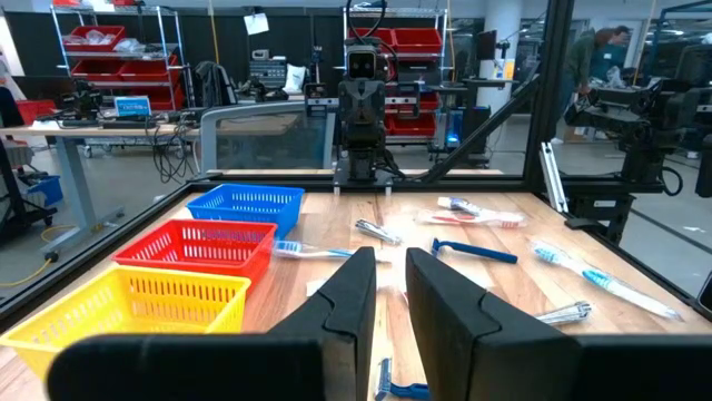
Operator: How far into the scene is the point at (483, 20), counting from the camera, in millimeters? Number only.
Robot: 4248
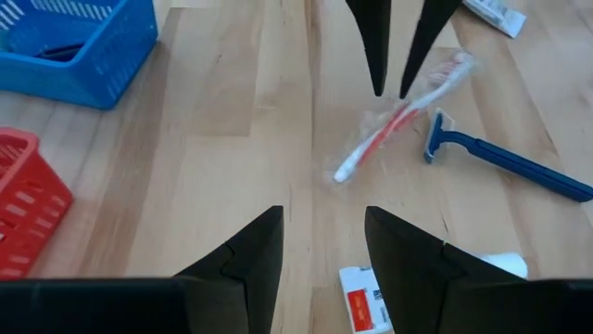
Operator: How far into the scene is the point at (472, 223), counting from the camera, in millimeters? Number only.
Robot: 195
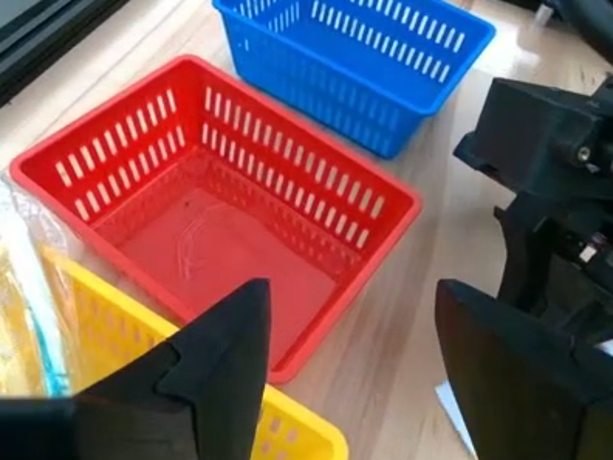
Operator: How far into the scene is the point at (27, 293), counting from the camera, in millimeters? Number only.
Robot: 181
